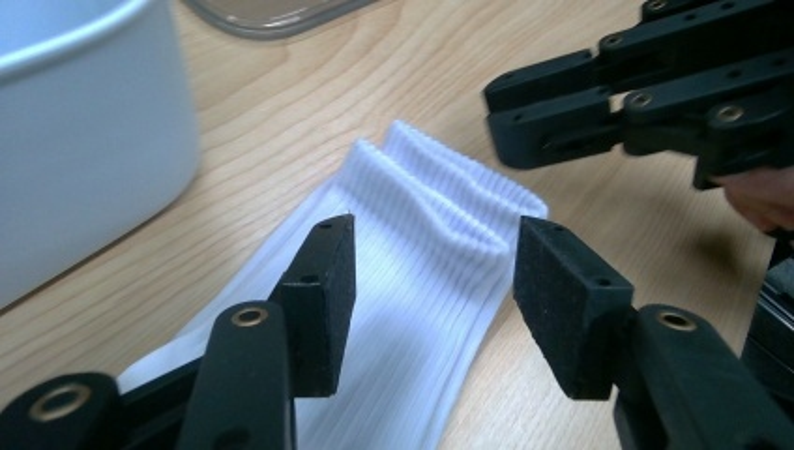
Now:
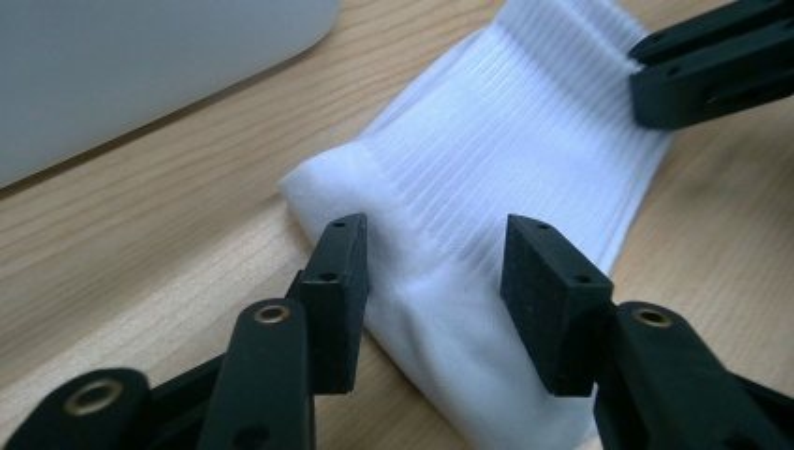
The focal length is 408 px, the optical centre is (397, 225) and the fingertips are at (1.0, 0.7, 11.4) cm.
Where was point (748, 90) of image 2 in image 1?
[573, 141]
